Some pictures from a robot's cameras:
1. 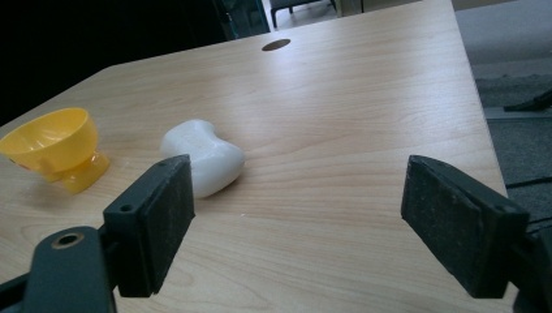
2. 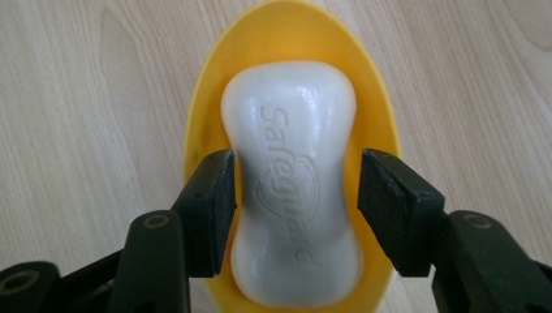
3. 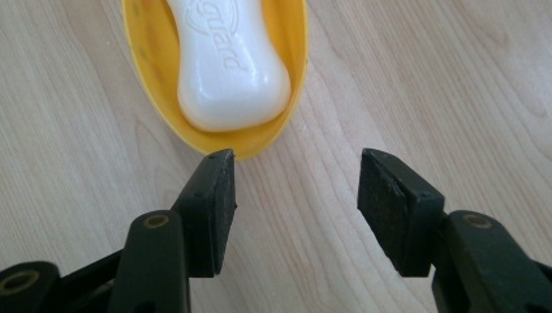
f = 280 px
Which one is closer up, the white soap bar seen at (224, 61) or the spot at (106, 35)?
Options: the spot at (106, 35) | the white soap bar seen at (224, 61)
the white soap bar seen at (224, 61)
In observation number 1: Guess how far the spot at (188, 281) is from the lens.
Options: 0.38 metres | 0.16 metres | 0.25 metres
0.16 metres
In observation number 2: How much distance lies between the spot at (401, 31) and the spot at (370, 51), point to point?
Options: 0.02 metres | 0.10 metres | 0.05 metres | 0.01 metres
0.02 metres
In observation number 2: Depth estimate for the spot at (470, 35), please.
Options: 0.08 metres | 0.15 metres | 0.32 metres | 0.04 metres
0.15 metres
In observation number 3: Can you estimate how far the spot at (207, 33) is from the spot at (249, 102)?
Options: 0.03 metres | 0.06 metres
0.03 metres
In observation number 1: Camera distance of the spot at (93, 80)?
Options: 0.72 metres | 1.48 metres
0.72 metres
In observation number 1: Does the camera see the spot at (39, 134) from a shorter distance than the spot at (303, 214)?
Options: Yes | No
No
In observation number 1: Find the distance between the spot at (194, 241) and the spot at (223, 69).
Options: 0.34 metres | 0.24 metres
0.34 metres
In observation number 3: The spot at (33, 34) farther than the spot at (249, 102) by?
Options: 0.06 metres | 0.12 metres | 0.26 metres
0.06 metres
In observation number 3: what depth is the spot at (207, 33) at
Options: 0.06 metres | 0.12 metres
0.12 metres
